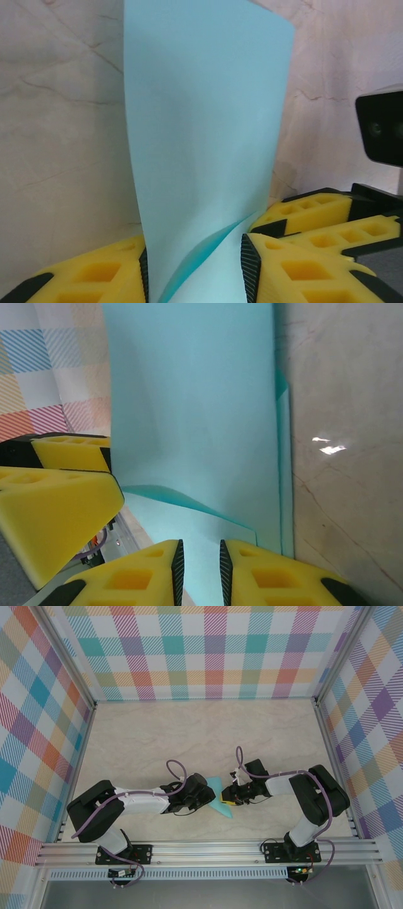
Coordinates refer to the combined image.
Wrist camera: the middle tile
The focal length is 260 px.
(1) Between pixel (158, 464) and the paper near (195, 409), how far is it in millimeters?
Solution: approximately 43mm
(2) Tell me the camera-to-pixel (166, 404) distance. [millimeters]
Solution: approximately 100mm
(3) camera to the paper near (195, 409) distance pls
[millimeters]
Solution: approximately 86mm
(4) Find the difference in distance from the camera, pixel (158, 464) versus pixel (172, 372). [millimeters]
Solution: approximately 30mm
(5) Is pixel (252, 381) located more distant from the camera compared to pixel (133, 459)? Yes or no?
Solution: no
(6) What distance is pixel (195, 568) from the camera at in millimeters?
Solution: approximately 126mm
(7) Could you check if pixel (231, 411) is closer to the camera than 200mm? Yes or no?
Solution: yes
